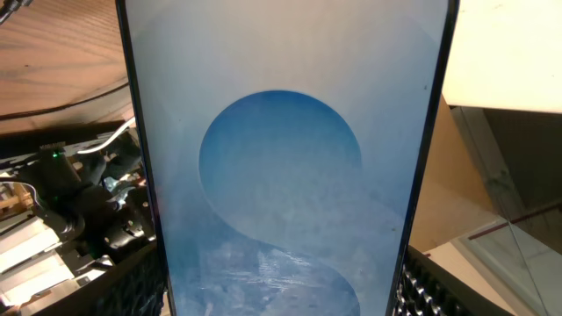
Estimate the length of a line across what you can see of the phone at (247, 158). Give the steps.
Real size ≈ 7.6 cm
Edges: (143, 158), (426, 158)
Size in pixels = 426 - 143 = 283 px
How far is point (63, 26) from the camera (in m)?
0.228
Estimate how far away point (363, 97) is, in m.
0.069
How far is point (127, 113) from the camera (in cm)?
59.2
